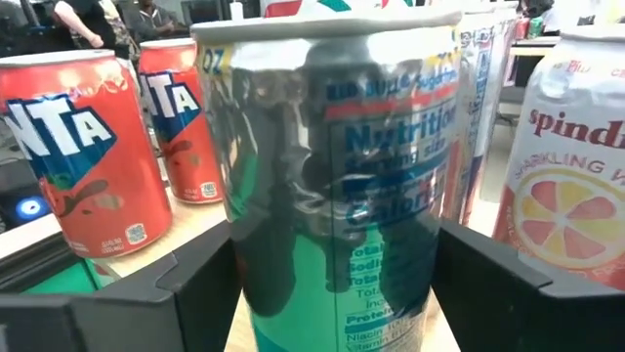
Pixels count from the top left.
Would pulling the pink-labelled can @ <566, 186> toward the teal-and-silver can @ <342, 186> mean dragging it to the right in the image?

no

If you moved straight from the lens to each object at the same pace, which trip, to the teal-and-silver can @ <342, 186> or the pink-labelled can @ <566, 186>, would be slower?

the pink-labelled can

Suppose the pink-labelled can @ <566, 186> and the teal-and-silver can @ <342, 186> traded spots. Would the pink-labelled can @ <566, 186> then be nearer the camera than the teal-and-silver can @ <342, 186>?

yes

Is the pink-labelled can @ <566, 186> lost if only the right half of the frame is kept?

no

